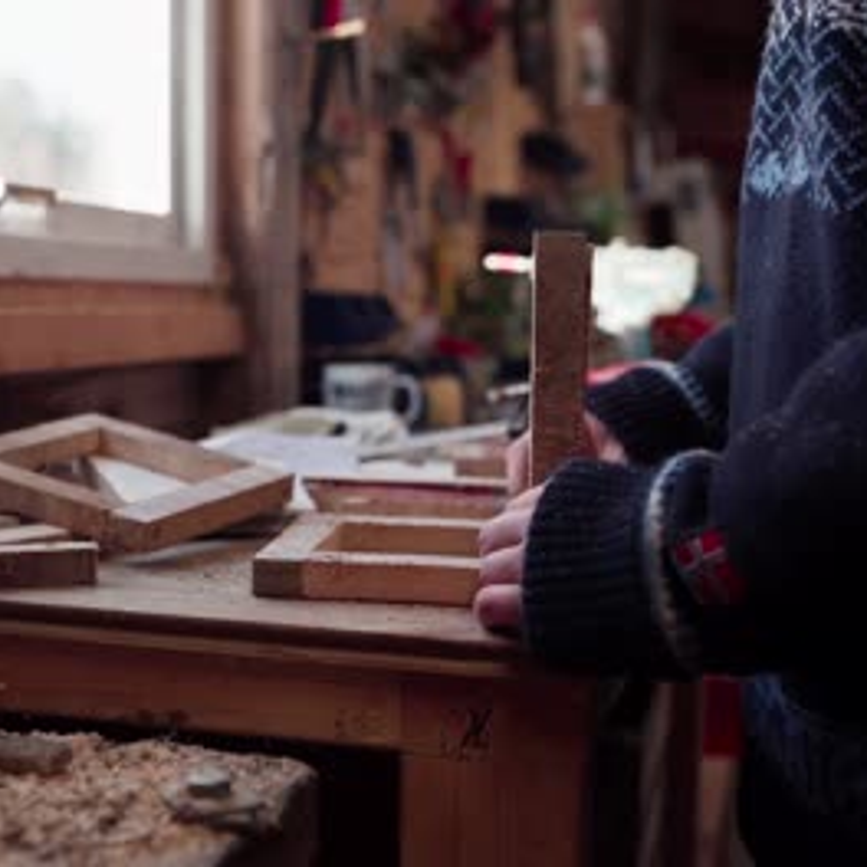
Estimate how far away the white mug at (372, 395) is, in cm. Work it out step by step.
Edges: (321, 375), (424, 401)
Physical size ≈ 15.9 cm
Apparent size = √((424 − 321)² + (401 − 375)²) = 106 px
Focal length ≈ 1210 px
Depth = focal length × physical size / apparent size = 1210 × 15.9 / 106 = 181.5 cm
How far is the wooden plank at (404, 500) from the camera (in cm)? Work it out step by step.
Edges: (308, 495), (505, 499)
Physical size ≈ 18.4 cm
Apparent size = √((505 − 308)² + (499 − 495)²) = 197 px
Depth = focal length × physical size / apparent size = 1210 × 18.4 / 197 = 113.0 cm
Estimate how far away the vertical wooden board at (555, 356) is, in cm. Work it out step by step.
Edges: (546, 229), (545, 481)
Physical size ≈ 16.6 cm
Apparent size = √((546 − 545)² + (481 − 229)²) = 252 px
Depth = focal length × physical size / apparent size = 1210 × 16.6 / 252 = 79.7 cm
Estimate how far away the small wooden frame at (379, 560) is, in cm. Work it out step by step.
Edges: (253, 556), (477, 566)
Physical size ≈ 14.8 cm
Apparent size = √((477 − 253)² + (566 − 556)²) = 224 px
Depth = focal length × physical size / apparent size = 1210 × 14.8 / 224 = 79.9 cm
